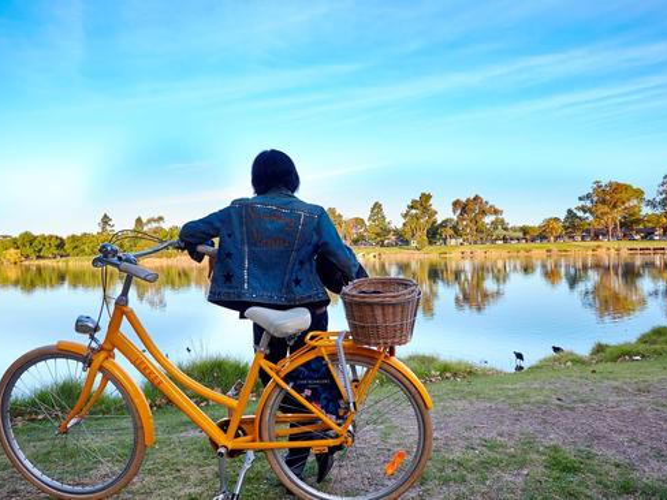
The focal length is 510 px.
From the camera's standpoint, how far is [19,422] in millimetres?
4662

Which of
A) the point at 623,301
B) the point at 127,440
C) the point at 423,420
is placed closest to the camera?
the point at 423,420

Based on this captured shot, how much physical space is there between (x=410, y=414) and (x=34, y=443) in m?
2.73

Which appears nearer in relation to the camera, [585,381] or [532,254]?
[585,381]

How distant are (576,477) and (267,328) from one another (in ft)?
6.64

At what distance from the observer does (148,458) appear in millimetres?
3515

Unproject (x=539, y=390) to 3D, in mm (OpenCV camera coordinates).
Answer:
(2142, 1460, 5231)

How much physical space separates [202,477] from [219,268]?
1375mm

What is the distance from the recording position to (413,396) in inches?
96.4

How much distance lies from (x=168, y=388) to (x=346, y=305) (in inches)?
43.6

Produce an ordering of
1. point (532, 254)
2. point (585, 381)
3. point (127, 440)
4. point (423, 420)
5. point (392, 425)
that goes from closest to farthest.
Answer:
1. point (423, 420)
2. point (127, 440)
3. point (392, 425)
4. point (585, 381)
5. point (532, 254)

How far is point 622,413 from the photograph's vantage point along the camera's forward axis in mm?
4152

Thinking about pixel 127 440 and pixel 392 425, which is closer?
pixel 127 440

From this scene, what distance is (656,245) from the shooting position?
6865 centimetres

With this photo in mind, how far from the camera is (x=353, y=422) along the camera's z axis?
261 centimetres

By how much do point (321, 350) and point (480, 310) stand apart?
22464mm

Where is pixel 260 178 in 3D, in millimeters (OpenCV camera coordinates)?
(-389, -384, 2775)

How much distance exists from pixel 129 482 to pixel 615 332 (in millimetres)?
17979

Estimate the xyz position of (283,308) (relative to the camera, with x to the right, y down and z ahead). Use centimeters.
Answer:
(-26, 30, 269)

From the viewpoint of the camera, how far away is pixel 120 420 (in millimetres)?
2995

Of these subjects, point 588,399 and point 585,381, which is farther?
point 585,381

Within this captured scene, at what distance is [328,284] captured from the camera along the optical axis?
2.89 m

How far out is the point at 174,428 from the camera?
4.46m
